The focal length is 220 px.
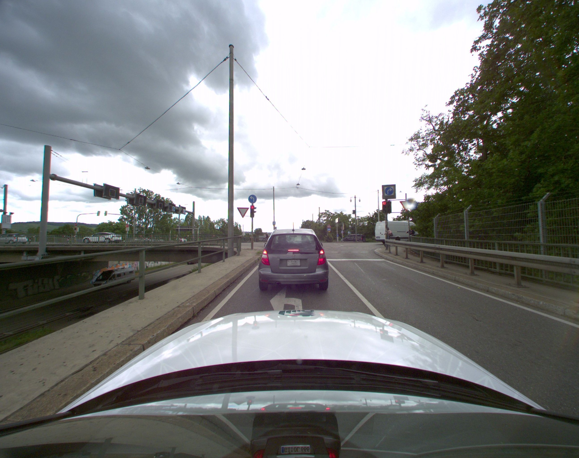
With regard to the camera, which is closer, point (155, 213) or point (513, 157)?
point (513, 157)

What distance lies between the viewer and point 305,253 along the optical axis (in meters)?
5.15

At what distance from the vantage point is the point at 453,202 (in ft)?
45.5

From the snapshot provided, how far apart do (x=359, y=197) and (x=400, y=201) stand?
14.2 metres

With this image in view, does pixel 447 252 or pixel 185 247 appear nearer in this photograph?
pixel 447 252

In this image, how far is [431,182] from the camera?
18.6m

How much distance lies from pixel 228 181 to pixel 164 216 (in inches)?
3075

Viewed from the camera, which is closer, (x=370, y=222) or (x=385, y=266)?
(x=385, y=266)

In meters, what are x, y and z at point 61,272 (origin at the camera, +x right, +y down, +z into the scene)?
(-33.79, 6.38, 31.59)

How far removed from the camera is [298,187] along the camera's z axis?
37.1m

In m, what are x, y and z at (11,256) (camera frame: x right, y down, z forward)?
(-23.87, 2.39, 18.34)

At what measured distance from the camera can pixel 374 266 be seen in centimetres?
900

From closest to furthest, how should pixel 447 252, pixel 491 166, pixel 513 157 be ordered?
1. pixel 447 252
2. pixel 513 157
3. pixel 491 166

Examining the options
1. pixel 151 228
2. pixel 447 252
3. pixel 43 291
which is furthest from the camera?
pixel 151 228

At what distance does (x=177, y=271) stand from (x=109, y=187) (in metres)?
32.3

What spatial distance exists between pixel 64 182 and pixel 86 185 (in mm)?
1867

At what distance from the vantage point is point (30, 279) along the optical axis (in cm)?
2770

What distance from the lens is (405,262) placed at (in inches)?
366

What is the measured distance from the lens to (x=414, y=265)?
28.4ft

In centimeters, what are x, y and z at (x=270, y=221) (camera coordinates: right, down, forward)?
(-463, -121, 4368)

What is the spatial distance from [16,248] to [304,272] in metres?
24.8

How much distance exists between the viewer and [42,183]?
16492 millimetres

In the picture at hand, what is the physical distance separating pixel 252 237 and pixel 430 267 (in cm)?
3560
